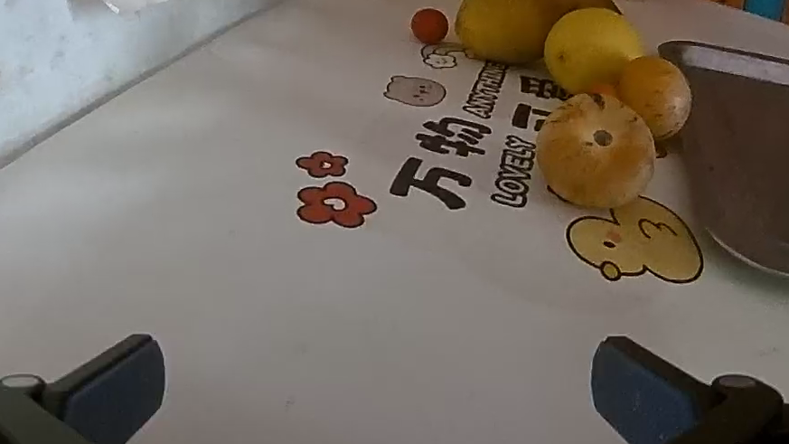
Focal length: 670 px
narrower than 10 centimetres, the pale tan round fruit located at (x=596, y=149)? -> Yes.
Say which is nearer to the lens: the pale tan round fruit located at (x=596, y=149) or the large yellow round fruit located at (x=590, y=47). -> Going with the pale tan round fruit.
